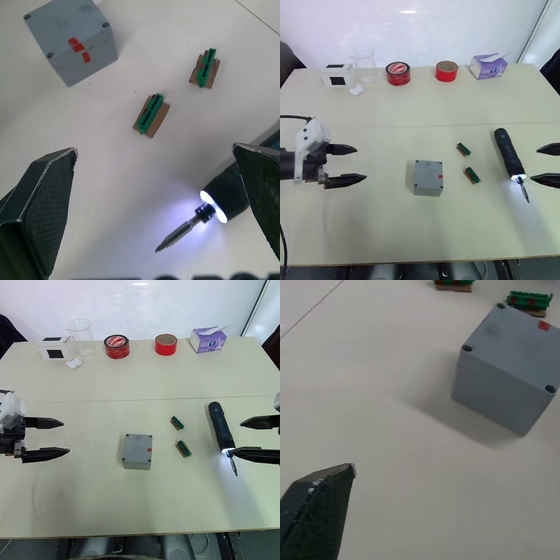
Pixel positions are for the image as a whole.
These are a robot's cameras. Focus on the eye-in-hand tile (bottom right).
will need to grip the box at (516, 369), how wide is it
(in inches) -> 3.1 in
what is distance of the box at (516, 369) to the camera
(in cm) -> 22.1 cm
